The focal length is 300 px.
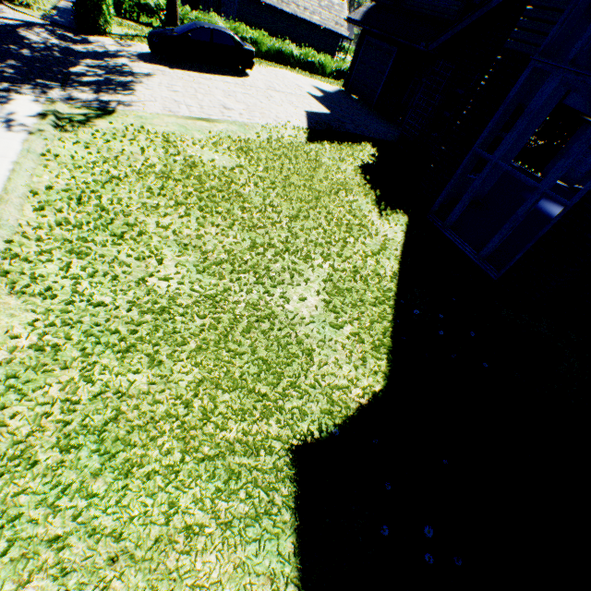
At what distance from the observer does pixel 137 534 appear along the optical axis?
2705 millimetres

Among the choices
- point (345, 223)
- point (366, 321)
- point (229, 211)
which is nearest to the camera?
point (366, 321)

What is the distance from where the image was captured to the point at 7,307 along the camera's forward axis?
3898 millimetres

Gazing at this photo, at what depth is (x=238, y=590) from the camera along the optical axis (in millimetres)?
2621

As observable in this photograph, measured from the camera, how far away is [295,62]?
25750 millimetres

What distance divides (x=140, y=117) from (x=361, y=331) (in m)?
9.36

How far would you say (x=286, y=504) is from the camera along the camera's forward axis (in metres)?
3.17

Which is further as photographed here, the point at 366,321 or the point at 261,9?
the point at 261,9

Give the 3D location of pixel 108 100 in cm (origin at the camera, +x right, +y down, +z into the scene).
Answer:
(-589, -615, 931)

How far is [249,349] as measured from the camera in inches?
171

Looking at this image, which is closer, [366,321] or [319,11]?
[366,321]

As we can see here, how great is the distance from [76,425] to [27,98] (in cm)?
943

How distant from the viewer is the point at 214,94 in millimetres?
11969

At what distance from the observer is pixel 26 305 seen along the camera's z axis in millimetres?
3990

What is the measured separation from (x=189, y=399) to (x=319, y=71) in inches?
1266

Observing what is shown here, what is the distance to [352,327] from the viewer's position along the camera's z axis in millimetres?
4969

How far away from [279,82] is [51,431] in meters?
18.0

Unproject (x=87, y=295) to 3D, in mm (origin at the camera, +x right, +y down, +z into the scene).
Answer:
(-3053, 7, 4332)

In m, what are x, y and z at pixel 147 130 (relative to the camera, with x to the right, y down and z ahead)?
(-4.22, -4.69, 8.41)

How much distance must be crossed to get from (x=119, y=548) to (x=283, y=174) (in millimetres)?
8168

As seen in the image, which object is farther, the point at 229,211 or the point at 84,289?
the point at 229,211

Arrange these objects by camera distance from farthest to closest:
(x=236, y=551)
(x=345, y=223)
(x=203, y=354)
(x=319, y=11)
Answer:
(x=319, y=11)
(x=345, y=223)
(x=203, y=354)
(x=236, y=551)

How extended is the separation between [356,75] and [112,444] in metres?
23.4
